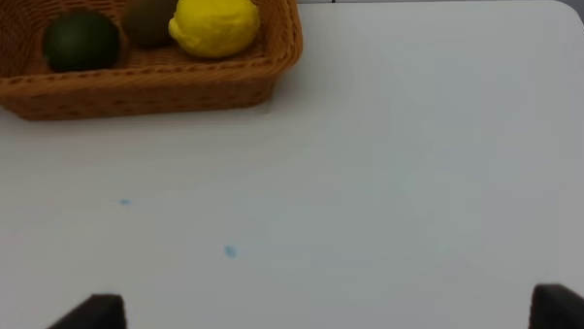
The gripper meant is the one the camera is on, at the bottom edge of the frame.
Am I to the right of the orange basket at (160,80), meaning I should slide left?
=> yep
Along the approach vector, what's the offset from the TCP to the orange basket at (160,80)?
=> 37.2 centimeters
